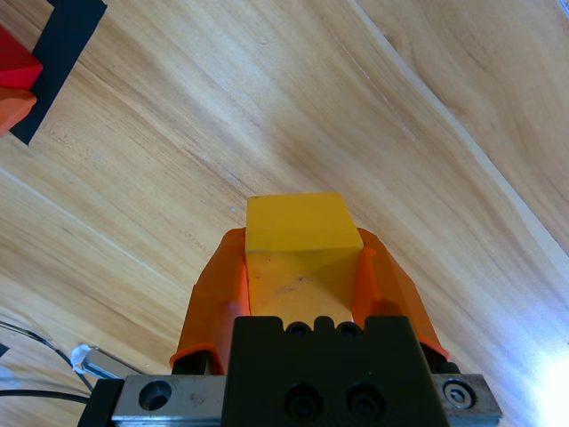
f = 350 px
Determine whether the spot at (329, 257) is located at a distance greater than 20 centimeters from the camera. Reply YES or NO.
NO.
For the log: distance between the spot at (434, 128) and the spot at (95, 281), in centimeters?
Straight line: 26 centimeters.
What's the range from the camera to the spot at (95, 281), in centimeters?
Looks like 27 centimeters.
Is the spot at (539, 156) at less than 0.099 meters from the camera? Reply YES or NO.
NO.
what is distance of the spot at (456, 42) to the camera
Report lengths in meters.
Roughly 0.18 meters from the viewpoint.
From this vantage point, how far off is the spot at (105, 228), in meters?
The depth is 0.24 meters.
